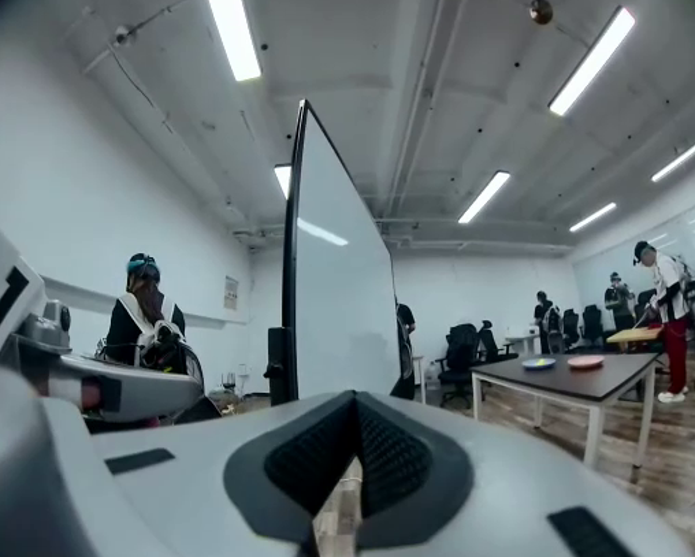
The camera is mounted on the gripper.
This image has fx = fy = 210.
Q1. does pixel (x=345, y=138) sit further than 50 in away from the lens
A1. yes

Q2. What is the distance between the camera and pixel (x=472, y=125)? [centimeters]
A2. approx. 211.0 cm

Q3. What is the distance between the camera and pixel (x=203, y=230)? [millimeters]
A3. approx. 2746 mm

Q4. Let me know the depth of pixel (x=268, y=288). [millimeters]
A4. approx. 4102 mm

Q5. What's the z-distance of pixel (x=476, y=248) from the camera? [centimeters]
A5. approx. 410.0 cm

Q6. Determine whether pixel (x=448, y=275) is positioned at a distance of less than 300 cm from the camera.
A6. no

